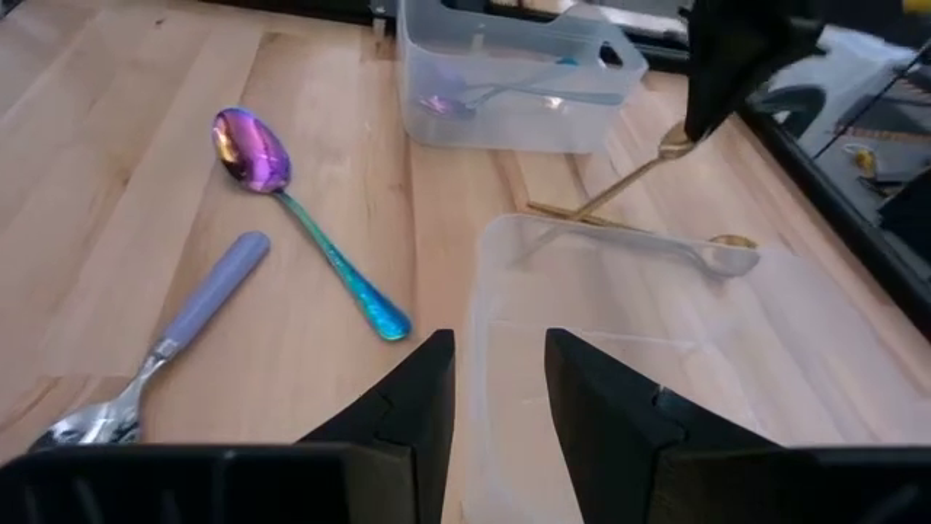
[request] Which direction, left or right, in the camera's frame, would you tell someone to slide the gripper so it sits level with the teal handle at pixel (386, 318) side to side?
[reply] left
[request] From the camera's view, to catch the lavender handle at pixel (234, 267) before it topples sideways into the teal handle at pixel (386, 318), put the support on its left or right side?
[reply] right
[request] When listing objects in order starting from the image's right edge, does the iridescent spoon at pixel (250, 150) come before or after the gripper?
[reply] after
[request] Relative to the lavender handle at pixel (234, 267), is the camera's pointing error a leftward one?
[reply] no
